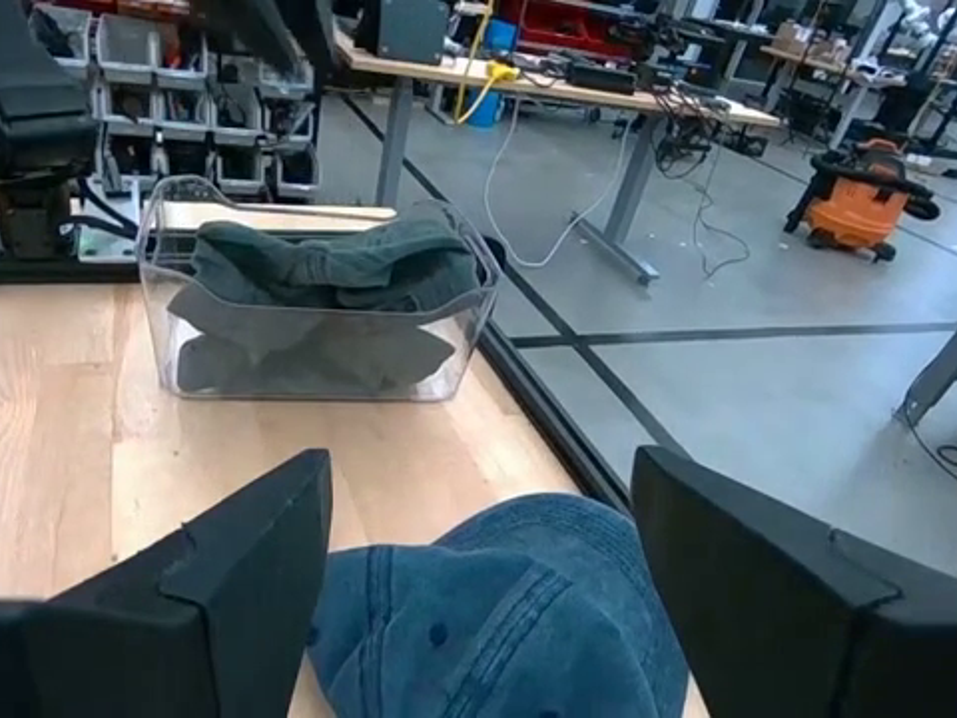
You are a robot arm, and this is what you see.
Splitting the image down the middle and listing items per half, on which half's list, left or right, does the grey cloth near (274, 302) not appear? Answer in JSON. -> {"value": "right"}
Which way should the gripper drift, right or left, to steer clear of the grey cloth near (274, 302)? Answer in JSON. -> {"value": "right"}
